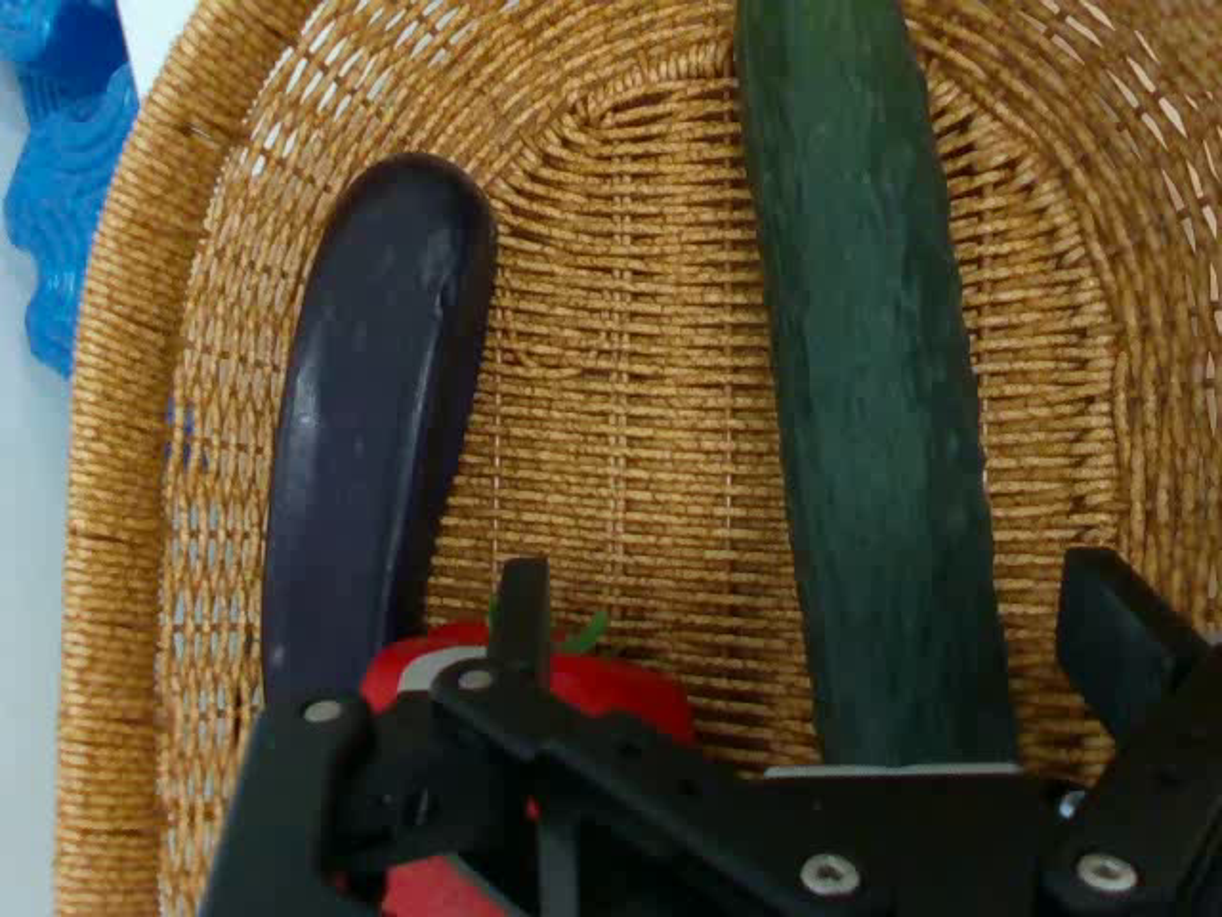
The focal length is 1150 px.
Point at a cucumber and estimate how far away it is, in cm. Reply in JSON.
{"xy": [871, 383], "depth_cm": 21.1}
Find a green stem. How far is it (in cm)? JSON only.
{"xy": [589, 633], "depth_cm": 27.1}
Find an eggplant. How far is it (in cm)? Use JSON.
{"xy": [371, 419], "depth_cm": 25.9}
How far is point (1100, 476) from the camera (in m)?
0.24
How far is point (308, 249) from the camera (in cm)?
28.7
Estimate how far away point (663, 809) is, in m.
0.10
